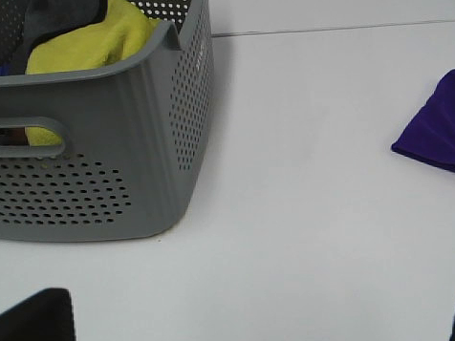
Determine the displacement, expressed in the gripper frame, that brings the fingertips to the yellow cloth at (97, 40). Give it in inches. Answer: Left: 5.9 in; up: 2.1 in; forward: 14.0 in.
